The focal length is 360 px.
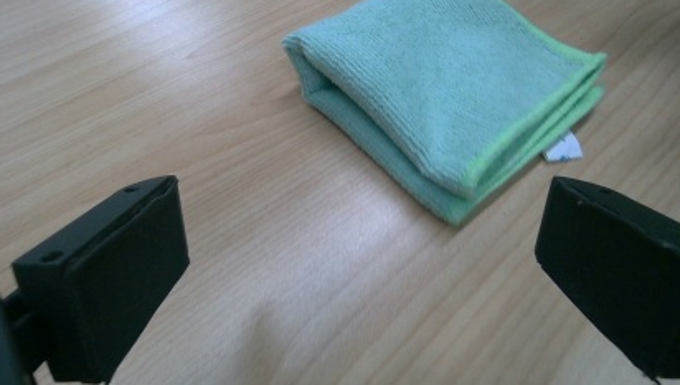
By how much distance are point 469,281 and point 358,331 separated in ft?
0.164

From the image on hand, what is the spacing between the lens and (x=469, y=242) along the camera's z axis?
0.156 metres

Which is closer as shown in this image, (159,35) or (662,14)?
(159,35)

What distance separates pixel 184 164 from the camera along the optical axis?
0.569 ft

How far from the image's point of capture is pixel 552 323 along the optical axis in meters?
0.140

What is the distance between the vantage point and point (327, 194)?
0.167 m

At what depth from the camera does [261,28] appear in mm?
224

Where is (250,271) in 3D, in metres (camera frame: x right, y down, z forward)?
(-0.037, 0.033, 0.148)

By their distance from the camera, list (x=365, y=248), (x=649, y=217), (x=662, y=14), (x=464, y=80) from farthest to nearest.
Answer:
(x=662, y=14), (x=464, y=80), (x=365, y=248), (x=649, y=217)

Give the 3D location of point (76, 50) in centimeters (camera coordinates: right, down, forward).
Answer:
(-15.7, -8.5, 21.2)

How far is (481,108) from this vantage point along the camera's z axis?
167mm

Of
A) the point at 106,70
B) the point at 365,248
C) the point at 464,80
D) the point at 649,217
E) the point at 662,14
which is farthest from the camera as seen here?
the point at 662,14

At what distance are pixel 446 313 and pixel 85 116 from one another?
0.202 metres

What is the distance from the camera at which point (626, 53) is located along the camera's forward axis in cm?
21.9

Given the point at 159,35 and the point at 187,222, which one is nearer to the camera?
the point at 187,222

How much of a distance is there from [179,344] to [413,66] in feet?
0.511

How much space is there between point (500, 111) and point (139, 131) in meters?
0.179

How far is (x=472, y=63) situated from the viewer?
181 millimetres

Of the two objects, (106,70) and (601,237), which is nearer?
(601,237)

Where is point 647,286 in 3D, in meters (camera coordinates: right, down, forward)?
(0.049, 0.015, 0.057)

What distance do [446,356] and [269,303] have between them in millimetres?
71

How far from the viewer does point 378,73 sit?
162 mm

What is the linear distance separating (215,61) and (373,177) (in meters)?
0.119
